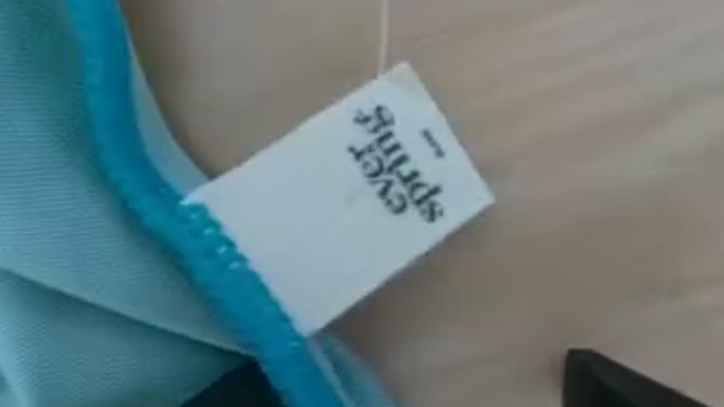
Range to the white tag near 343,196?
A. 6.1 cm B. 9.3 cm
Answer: B
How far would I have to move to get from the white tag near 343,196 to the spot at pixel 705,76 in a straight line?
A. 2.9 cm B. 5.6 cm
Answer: B
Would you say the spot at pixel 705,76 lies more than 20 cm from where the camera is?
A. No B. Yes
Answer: A
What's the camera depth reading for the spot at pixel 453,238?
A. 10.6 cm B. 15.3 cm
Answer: A
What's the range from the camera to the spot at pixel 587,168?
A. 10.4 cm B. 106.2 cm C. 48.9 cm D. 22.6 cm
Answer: A
